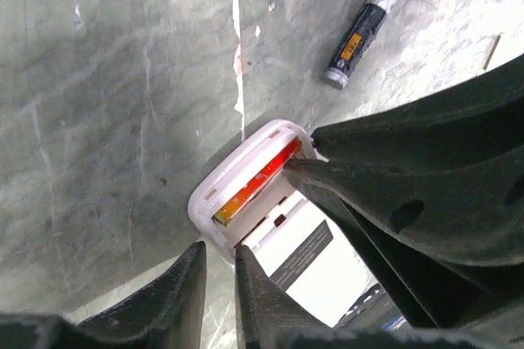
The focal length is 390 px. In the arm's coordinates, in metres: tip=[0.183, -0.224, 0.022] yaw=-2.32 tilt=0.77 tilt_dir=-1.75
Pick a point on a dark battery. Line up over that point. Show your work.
Dark battery: at (359, 36)
Where the gripper would land: (201, 236)
Error right in the picture ≈ 0.067 m
Error up in the picture ≈ 0.072 m
Picture right, in the arm's axes = (cos(yaw), sin(yaw)) = (cos(-2.32), sin(-2.32)) = (-0.681, -0.732)
Picture up, in the arm's axes = (-sin(yaw), cos(yaw)) = (0.732, -0.681)
Move = error right * picture right + error up * picture up = 0.067 * (-0.681, -0.732) + 0.072 * (0.732, -0.681) = (0.007, -0.098) m
New position = tip + move = (0.183, -0.224) + (0.007, -0.098) = (0.190, -0.322) m
Distance to move = sqrt(0.007^2 + (-0.098)^2) = 0.098 m
Lined up to begin with (within 0.02 m)? 0.098 >= 0.02, so no
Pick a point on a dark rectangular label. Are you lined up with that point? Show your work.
Dark rectangular label: at (314, 244)
Where the gripper would land: (201, 236)
Error right in the picture ≈ 0.047 m
Error up in the picture ≈ -0.014 m
Picture right, in the arm's axes = (cos(yaw), sin(yaw)) = (cos(-2.32), sin(-2.32)) = (-0.681, -0.732)
Picture up, in the arm's axes = (-sin(yaw), cos(yaw)) = (0.732, -0.681)
Move = error right * picture right + error up * picture up = 0.047 * (-0.681, -0.732) + (-0.014) * (0.732, -0.681) = (-0.042, -0.025) m
New position = tip + move = (0.183, -0.224) + (-0.042, -0.025) = (0.141, -0.249) m
Distance to move = sqrt((-0.042)^2 + (-0.025)^2) = 0.049 m
Lined up (within 0.02 m)? 0.049 >= 0.02, so no
